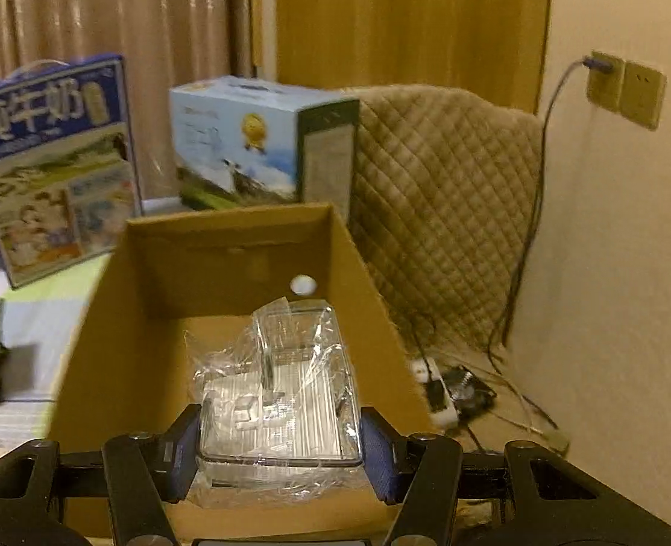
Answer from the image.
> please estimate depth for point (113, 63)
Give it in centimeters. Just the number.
48.4
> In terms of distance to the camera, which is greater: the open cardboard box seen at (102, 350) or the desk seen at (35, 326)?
desk
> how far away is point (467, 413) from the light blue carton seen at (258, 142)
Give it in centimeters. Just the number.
57.5
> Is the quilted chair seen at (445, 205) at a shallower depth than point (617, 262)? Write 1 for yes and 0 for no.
0
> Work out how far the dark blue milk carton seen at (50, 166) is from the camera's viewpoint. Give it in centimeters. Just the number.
48.4
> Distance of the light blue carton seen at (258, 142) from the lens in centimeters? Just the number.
55.2
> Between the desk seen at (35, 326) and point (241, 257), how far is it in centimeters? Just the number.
27.4
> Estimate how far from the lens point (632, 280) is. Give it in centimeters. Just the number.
58.8
